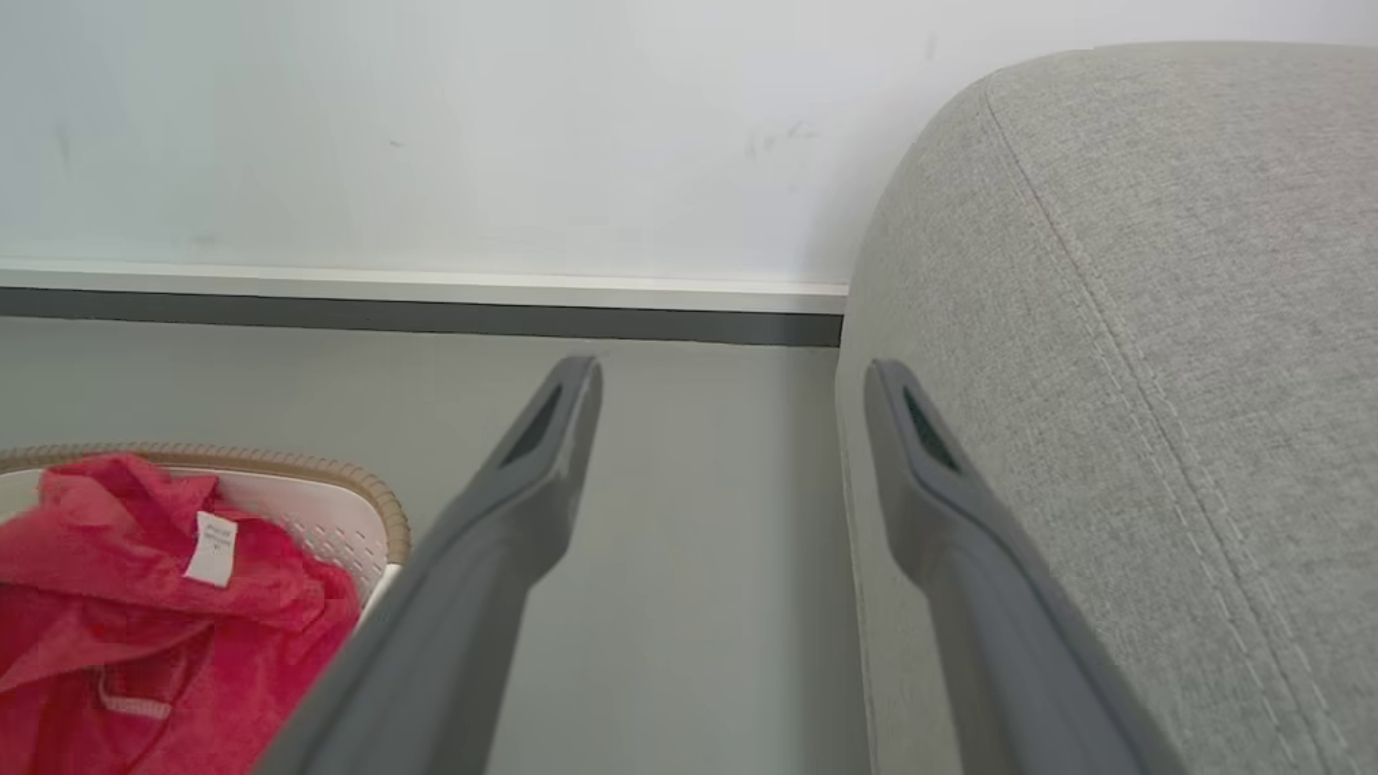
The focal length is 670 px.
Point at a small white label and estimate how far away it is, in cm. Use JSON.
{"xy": [212, 550], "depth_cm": 33.1}
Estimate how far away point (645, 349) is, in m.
0.620
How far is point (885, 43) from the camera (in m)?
0.444
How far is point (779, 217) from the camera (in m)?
0.542
